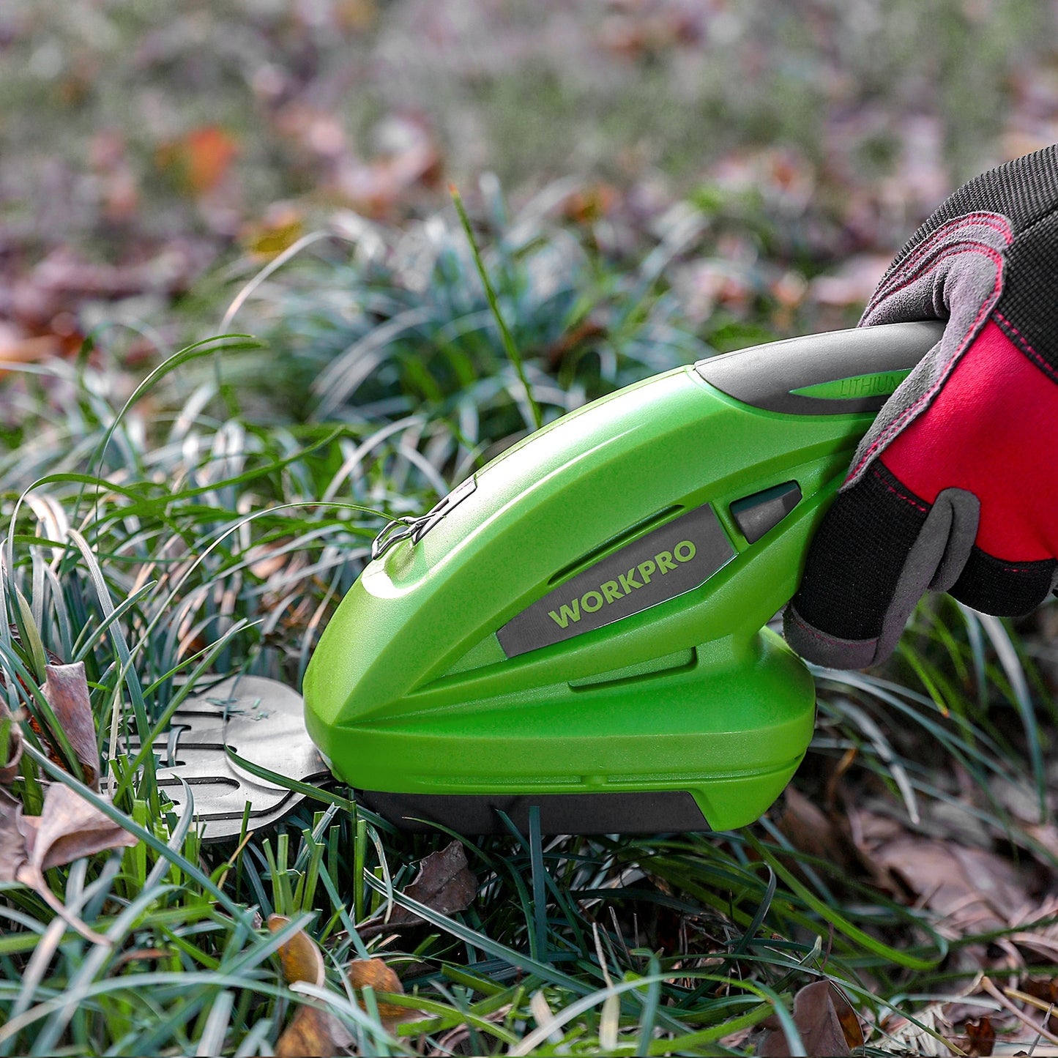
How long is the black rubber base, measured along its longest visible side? Roughly 0.098 meters.
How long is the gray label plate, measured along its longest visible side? Roughly 0.068 meters.
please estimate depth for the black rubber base Roughly 0.451 meters.
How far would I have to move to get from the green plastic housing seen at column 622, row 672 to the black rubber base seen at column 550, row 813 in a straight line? Roughly 0.046 meters.
